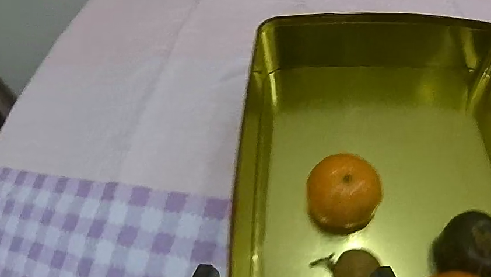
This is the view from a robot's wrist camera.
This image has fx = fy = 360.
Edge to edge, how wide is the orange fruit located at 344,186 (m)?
0.038 m
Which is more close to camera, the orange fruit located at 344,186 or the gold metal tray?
The orange fruit
